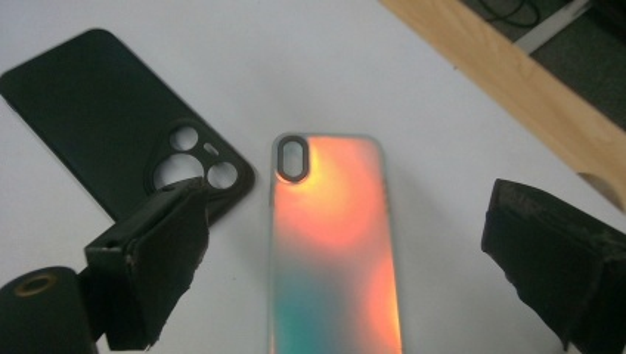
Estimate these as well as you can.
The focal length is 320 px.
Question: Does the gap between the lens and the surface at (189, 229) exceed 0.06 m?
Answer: yes

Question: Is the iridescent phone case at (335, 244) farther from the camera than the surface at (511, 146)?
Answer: no

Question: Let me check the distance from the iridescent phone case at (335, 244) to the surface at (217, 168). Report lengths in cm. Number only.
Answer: 9

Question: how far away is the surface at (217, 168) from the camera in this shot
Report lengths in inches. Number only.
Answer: 8

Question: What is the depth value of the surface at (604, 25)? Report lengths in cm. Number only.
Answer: 129

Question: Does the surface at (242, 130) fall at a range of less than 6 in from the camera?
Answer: no

